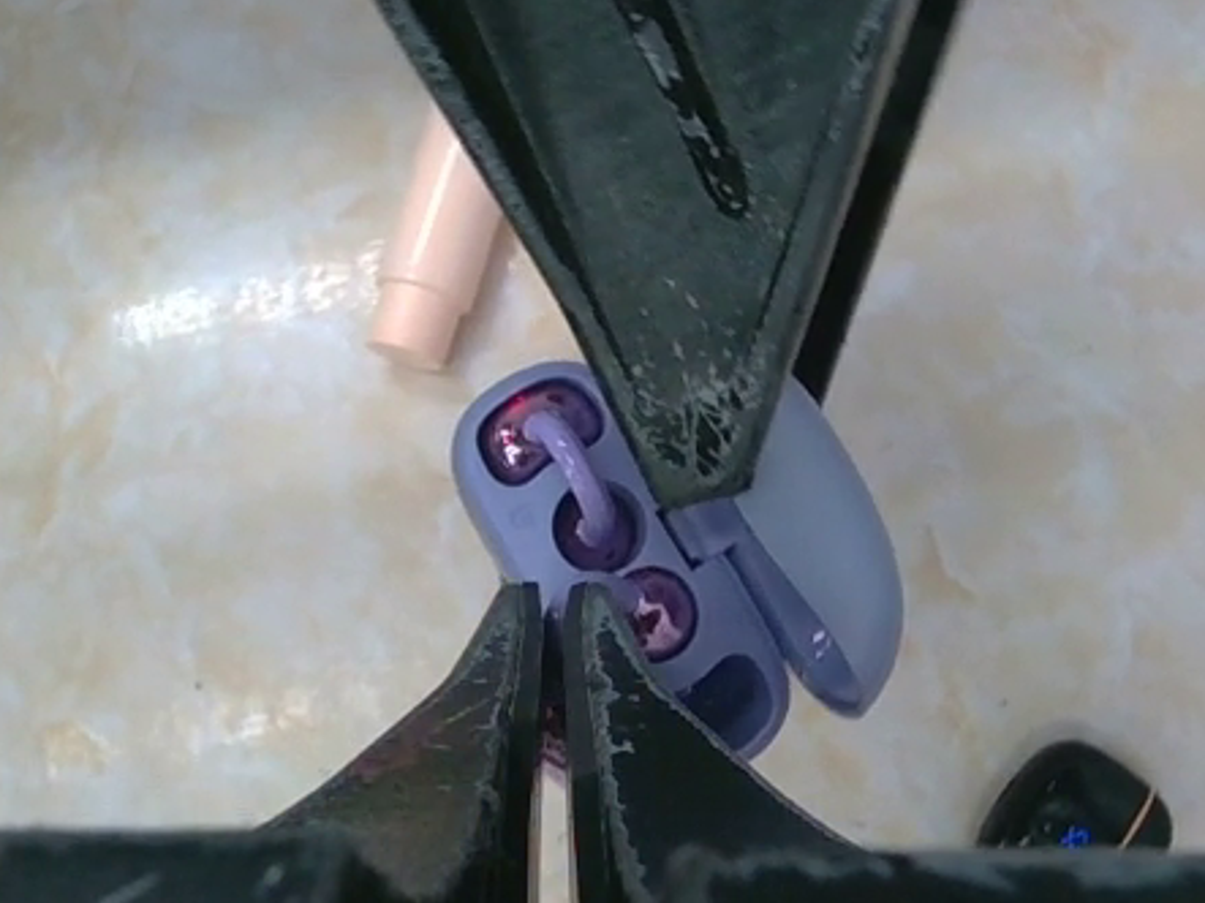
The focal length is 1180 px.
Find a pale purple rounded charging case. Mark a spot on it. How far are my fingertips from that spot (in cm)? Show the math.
Where the fingertips would meet: pixel (559, 616), depth ≈ 14.9 cm
Pale purple rounded charging case: pixel (754, 580), depth ≈ 15.6 cm
Ahead = object depth - fingertip depth = 15.6 - 14.9 = 0.7 cm
Right of the fingertips ≈ 2.6 cm
Down from the fingertips ≈ -0.4 cm
Total distance = √(ahead² + right² + down²) = √(0.7² + 2.6² + (-0.4)²) = 2.7 cm
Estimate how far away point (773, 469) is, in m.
0.144
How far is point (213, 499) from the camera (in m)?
0.377
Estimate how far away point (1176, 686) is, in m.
0.355
